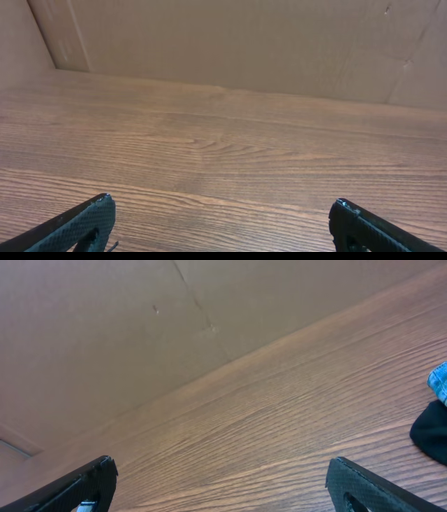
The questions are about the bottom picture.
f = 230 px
Are my finger tips less than 130mm off from the black garment at [432, 432]? Yes or no? no
How far should the end effector advance along its axis to be level with the jeans at [439, 380]? Roughly is fine. roughly 138mm
What direction, left or right, puts the gripper in line with the jeans at [439, 380]? right
